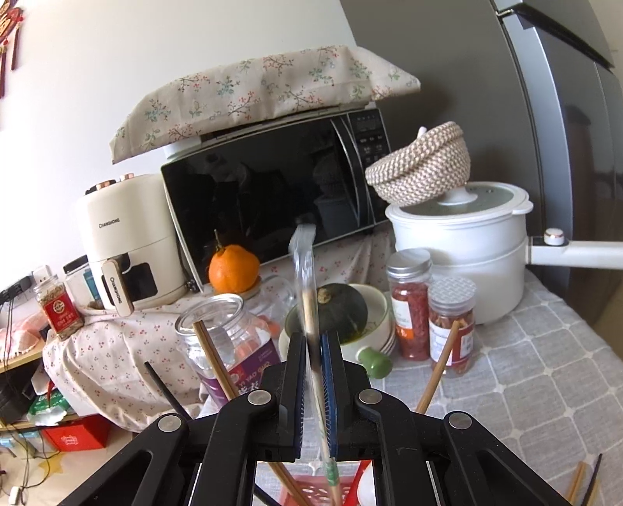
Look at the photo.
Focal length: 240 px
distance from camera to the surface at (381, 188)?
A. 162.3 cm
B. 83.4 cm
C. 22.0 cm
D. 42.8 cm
D. 42.8 cm
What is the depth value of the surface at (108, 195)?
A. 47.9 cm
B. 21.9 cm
A. 47.9 cm
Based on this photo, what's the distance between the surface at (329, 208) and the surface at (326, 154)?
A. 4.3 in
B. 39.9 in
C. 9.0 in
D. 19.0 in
A. 4.3 in
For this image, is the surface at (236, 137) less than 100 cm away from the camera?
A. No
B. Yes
B. Yes
